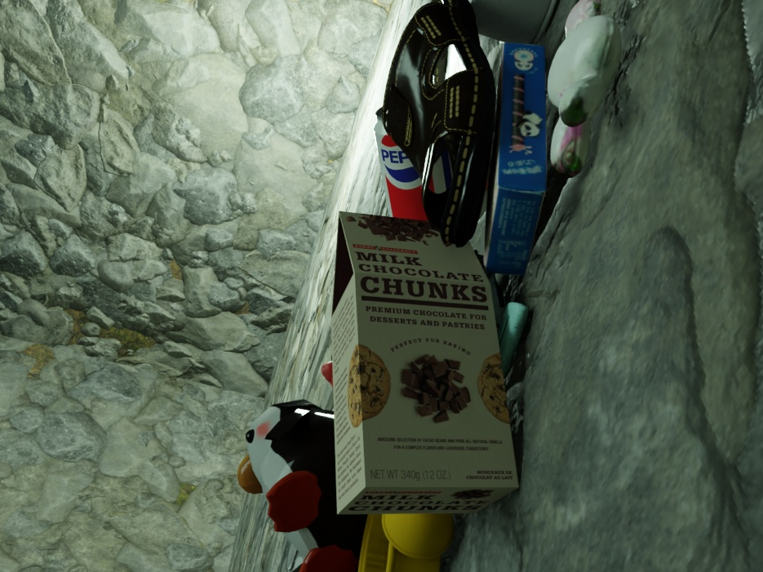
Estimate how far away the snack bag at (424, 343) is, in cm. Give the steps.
Edges: (416, 221), (427, 513)
Physical size: about 19.6 cm
Size in the image = sqrt((427 - 416)^2 + (513 - 221)^2) = 292 px
Focal length: about 750 px
Depth = focal length * physical size / size in the image = 750 * 19.6 / 292 = 50.3 cm
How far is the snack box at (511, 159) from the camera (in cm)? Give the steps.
Edges: (530, 45), (509, 275)
Physical size: about 16.7 cm
Size in the image = sqrt((530 - 509)^2 + (275 - 45)^2) = 231 px
Depth = focal length * physical size / size in the image = 750 * 16.7 / 231 = 54.2 cm
